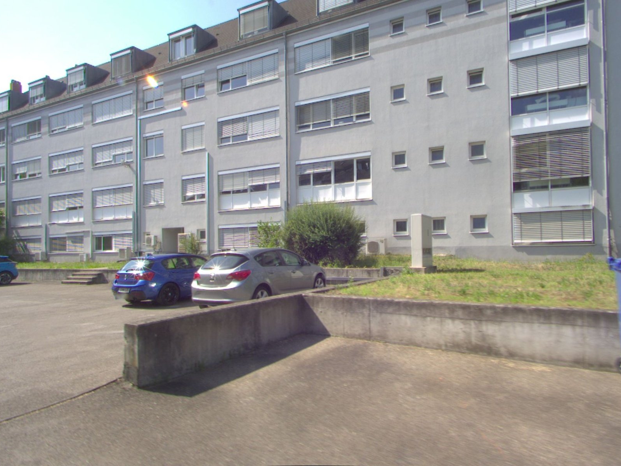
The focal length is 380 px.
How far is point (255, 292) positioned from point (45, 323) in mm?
4572

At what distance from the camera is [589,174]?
14599mm

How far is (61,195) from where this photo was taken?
29.6 metres

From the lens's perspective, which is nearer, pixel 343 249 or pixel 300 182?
pixel 343 249

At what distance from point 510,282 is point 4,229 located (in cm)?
3547

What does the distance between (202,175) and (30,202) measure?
18364mm

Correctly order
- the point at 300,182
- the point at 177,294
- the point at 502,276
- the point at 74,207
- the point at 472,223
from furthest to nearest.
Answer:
1. the point at 74,207
2. the point at 300,182
3. the point at 472,223
4. the point at 177,294
5. the point at 502,276

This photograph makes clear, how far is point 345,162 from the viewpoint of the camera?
878 inches

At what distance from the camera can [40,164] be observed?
31.0m

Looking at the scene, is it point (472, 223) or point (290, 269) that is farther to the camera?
point (472, 223)

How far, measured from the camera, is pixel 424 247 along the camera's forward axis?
449 inches

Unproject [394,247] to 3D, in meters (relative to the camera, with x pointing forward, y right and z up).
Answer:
(17.94, 3.99, -0.66)

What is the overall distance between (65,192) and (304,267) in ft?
88.5

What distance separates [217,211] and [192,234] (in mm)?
2057

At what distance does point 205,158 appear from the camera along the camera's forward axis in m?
23.3

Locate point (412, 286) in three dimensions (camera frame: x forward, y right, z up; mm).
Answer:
(7929, 2139, -1073)

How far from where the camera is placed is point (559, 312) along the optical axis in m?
4.55

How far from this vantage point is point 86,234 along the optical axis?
2801 centimetres

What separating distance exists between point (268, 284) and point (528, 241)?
467 inches

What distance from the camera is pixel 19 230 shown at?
3196 cm

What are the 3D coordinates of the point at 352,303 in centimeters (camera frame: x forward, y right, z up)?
(598, 66, -108)

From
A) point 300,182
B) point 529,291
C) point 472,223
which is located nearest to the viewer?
point 529,291
